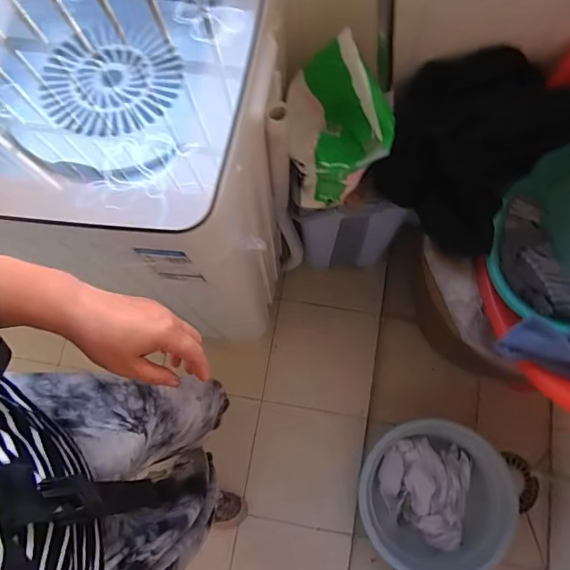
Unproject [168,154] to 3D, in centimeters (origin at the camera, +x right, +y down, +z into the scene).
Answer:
(-13.0, -14.6, 51.9)

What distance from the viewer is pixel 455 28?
2.509 feet

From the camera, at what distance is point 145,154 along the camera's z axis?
51.7 centimetres

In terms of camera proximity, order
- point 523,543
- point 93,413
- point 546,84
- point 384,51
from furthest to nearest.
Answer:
point 523,543
point 384,51
point 546,84
point 93,413

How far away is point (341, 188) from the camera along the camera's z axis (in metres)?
0.854

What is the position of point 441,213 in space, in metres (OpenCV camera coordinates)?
(0.293, -0.134, 0.854)

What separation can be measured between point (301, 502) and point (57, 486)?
3.326 ft

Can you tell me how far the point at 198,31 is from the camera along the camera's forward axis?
55.5 centimetres

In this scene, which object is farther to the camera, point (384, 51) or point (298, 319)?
point (298, 319)

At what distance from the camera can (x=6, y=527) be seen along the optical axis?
313 millimetres

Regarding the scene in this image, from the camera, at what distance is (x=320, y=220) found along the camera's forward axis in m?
0.980

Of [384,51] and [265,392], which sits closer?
[384,51]

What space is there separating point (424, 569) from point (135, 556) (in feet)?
2.773

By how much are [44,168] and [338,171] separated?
0.436m

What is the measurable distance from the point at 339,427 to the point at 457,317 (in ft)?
1.951

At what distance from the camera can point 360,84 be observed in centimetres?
69.9

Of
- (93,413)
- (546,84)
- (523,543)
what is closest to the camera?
(93,413)

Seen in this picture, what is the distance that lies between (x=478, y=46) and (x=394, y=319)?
29.88 inches

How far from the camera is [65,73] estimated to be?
592 mm

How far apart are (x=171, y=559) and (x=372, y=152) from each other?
691 millimetres

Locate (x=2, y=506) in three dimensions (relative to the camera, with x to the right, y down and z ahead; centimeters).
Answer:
(-20.0, 15.8, 32.0)

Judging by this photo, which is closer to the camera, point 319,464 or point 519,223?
point 519,223

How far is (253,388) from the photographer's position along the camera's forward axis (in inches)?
51.75
